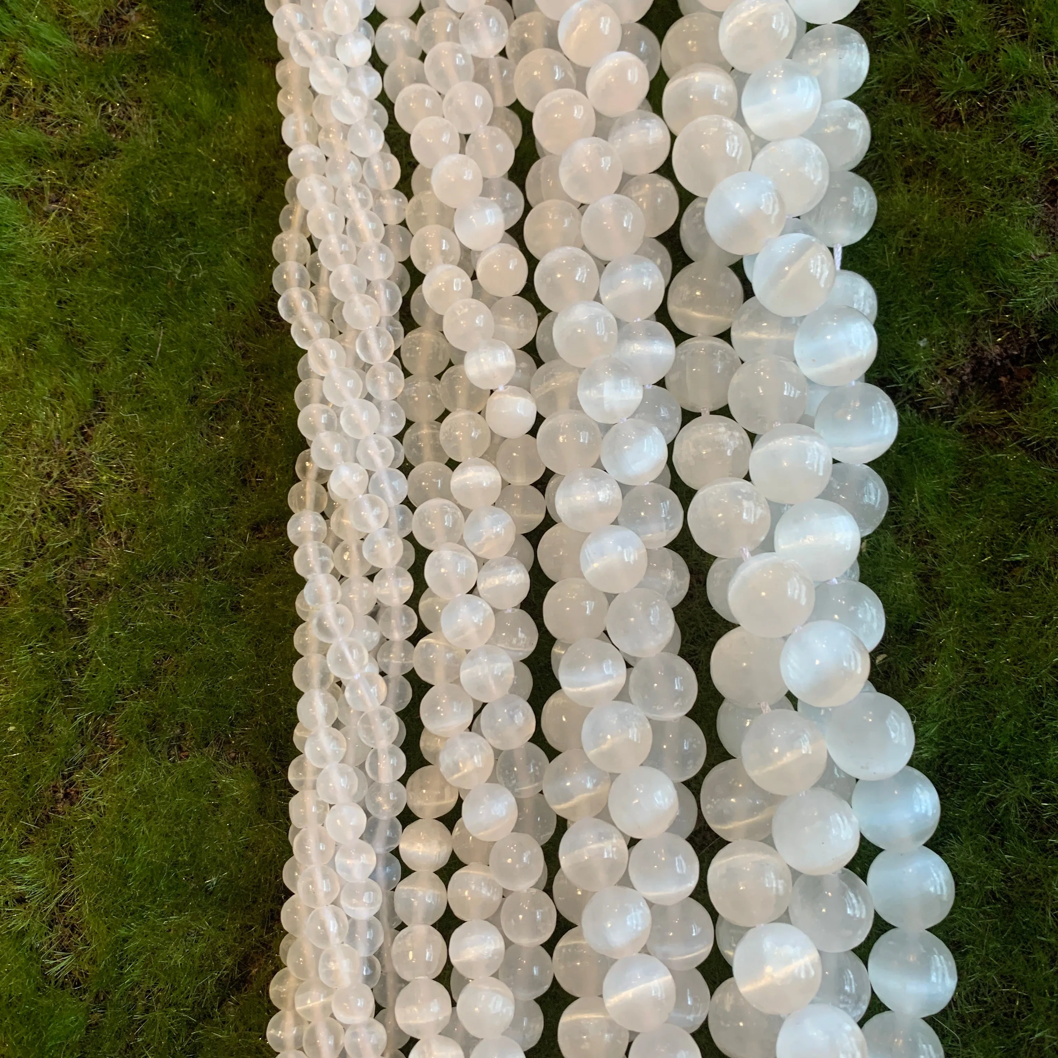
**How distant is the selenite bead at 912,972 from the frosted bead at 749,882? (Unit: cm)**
around 2.5 centimeters

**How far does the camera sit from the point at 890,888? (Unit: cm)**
around 15.9 centimeters

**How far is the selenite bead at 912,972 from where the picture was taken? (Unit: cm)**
around 15.7 centimeters

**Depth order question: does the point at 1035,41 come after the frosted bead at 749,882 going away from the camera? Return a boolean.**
true

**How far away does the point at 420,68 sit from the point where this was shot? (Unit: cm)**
around 19.3 centimeters

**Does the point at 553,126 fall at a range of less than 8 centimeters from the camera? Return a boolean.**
false

